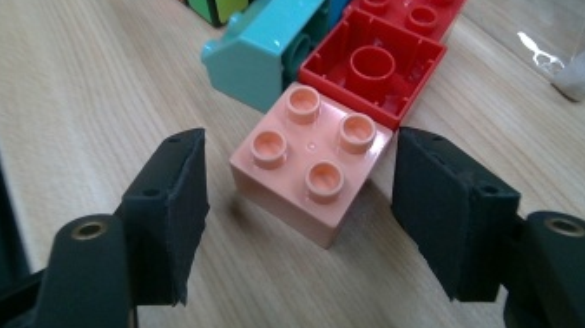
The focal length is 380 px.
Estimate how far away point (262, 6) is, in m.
0.11
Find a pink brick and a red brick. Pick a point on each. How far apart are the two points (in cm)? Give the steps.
Pink brick: at (309, 162), depth ≈ 9.7 cm
Red brick: at (370, 72), depth ≈ 11.6 cm
Offset across the image ≈ 3.3 cm
Depth offset = 11.6 − 9.7 = 1.9 cm
Total distance = √(offset across the image² + depth offset²) = √(3.3² + 1.9²) = 3.8 cm
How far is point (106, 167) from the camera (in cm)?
11.9
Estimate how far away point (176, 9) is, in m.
0.16
